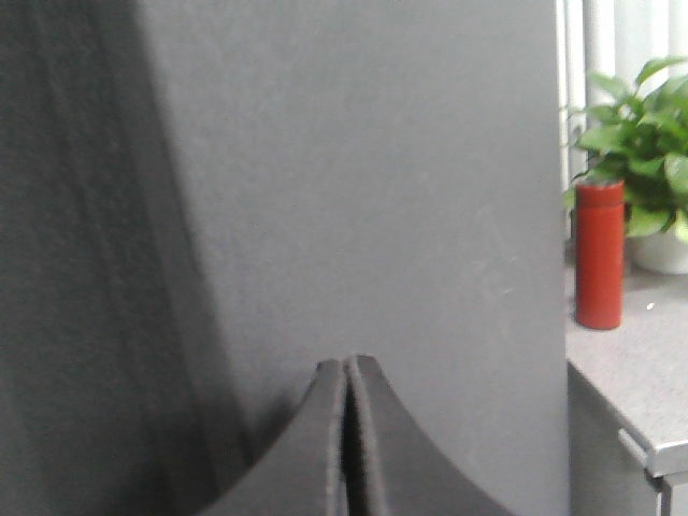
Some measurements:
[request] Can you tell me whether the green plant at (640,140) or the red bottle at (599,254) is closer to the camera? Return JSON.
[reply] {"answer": "red bottle"}
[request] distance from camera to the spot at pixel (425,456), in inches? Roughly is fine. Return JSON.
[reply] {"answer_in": 3}
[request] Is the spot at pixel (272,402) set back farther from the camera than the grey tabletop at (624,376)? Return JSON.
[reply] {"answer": false}
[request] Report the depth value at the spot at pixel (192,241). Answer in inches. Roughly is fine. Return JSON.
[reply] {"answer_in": 4}
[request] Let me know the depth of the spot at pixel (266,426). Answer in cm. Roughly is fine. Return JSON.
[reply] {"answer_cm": 13}
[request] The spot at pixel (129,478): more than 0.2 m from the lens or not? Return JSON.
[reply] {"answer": false}
